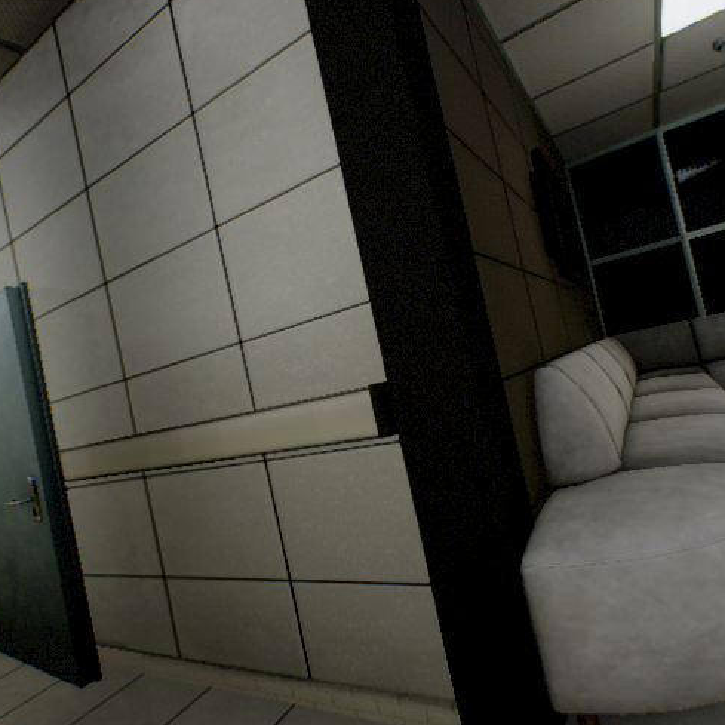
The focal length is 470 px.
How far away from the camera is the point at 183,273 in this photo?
2108 mm

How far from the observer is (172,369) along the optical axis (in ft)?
7.20

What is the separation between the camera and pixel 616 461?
194 centimetres

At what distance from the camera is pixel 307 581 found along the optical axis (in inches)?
73.8

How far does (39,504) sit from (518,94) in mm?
4195

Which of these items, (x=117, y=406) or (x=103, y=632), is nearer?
(x=117, y=406)

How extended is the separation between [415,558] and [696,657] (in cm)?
81

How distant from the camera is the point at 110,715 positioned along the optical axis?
7.10 ft

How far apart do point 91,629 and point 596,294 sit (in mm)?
5767

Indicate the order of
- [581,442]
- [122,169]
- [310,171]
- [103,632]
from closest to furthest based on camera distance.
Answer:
[310,171] < [581,442] < [122,169] < [103,632]

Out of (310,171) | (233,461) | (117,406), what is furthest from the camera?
(117,406)

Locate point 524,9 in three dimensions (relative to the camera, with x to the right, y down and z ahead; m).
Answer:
(1.03, -2.23, 2.95)

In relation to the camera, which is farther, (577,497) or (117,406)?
(117,406)

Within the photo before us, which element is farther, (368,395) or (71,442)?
(71,442)

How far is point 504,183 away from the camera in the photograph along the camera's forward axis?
8.37ft

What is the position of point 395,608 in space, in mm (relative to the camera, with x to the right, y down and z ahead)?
(119, 865, 1670)

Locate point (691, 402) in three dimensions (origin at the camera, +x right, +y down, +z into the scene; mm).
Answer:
(2116, 257, 2951)

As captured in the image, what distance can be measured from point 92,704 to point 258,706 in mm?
909

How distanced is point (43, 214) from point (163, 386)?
1297 mm

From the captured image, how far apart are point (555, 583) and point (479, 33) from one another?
9.84 ft

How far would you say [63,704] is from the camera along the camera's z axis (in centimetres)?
235

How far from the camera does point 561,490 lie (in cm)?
187

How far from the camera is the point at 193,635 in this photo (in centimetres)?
227
